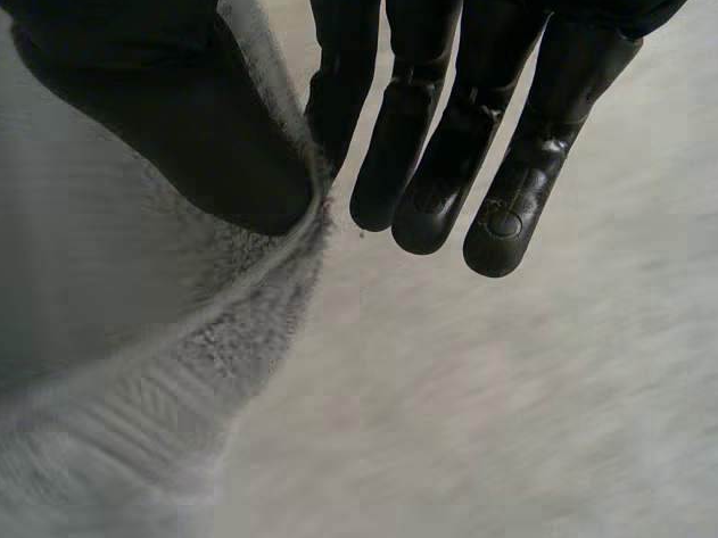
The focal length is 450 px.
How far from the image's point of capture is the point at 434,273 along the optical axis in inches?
23.79

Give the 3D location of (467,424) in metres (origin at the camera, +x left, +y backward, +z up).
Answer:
(-0.144, -0.598, -0.207)

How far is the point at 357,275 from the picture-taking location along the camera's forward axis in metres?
0.588

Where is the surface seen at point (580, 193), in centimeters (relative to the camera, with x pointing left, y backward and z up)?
(-31.8, -64.1, 10.8)

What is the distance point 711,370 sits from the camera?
64.1 cm

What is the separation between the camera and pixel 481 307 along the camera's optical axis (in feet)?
2.004

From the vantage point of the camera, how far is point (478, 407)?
601 mm

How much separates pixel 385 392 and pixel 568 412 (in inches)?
10.24

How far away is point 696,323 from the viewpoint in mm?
644

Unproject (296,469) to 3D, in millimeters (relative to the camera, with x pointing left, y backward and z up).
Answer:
(78, -557, -249)

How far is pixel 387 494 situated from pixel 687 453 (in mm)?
431

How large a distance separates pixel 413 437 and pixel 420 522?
11.0 cm

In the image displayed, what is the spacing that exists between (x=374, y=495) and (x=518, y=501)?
0.648ft

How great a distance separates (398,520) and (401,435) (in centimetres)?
10.8

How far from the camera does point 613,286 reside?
638 millimetres

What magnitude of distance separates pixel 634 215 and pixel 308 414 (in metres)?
0.537

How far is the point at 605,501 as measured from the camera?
61.6 centimetres

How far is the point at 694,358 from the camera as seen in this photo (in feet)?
2.098
